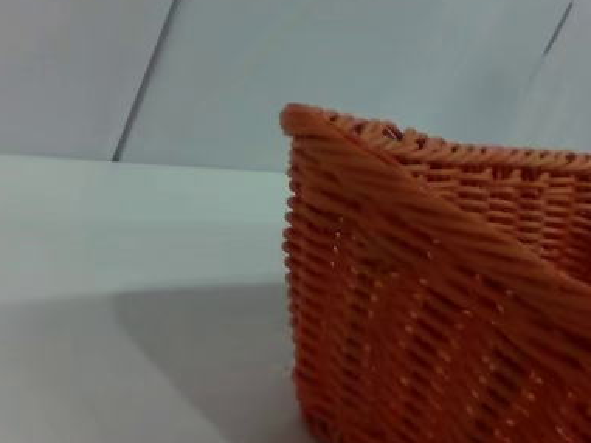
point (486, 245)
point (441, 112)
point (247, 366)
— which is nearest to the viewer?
point (486, 245)

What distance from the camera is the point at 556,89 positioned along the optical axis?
2.581ft

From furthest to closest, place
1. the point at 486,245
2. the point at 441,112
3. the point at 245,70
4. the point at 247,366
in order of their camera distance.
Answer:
the point at 441,112 → the point at 245,70 → the point at 247,366 → the point at 486,245

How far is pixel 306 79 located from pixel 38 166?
0.611 ft

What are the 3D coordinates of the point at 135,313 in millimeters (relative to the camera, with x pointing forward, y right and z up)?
(383, -65, -38)

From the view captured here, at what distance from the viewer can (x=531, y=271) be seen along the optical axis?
0.24 meters

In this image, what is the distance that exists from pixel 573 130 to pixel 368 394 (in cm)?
59.2

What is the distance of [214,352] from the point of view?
382 mm

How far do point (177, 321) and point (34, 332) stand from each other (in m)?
0.07

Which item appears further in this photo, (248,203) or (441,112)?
(441,112)

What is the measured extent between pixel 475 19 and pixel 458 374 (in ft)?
1.42

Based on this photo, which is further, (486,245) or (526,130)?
(526,130)

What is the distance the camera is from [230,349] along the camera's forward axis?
39.0 centimetres

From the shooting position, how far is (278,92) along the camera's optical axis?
22.72 inches

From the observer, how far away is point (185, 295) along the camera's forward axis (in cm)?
41.8

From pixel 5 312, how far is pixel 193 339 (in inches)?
3.09

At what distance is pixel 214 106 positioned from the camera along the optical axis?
0.55 meters

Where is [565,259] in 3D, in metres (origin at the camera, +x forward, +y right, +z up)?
(0.508, 0.138, -0.019)

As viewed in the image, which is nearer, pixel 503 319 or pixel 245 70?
pixel 503 319

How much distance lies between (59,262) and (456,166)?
0.18m

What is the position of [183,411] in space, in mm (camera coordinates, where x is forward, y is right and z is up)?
(334, -39, -67)

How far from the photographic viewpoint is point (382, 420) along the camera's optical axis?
312 mm

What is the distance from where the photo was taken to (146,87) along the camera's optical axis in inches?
19.96
